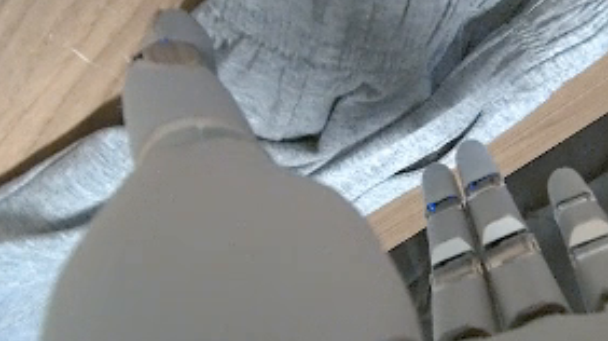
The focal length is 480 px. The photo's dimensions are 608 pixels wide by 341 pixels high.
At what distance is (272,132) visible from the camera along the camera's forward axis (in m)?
0.19

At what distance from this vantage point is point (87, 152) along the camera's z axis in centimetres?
21.5

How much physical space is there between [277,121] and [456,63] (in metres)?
0.08

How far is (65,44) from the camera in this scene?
7.16 inches

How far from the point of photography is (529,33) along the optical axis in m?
0.20

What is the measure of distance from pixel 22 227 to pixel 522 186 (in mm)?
451

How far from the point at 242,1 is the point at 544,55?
0.439ft

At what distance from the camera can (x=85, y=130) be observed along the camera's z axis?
0.725ft

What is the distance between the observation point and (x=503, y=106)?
8.61 inches

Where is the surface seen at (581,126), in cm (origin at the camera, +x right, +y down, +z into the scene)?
(29.2, -4.5, 46.3)

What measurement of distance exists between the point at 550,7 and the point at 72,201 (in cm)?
22.1

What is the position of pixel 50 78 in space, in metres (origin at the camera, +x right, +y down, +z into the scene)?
(-0.086, -0.029, 0.193)

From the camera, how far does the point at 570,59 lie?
202 millimetres

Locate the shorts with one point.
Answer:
(356,14)

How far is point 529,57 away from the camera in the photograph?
0.670 ft
